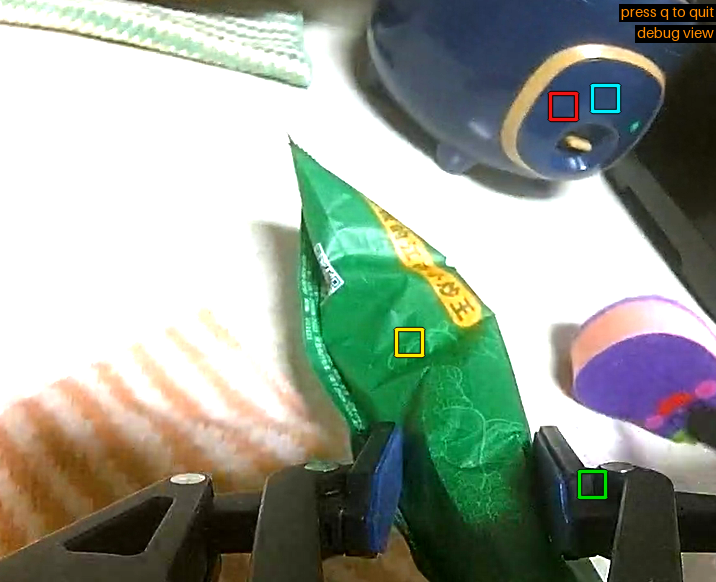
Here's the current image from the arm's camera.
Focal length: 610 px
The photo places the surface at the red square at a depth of 34.0 cm.
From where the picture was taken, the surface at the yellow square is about 15.2 cm away.
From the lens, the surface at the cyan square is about 33.9 cm away.
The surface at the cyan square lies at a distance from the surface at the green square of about 30.2 cm.
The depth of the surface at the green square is 10.2 cm.
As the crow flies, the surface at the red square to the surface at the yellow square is 24.9 cm.
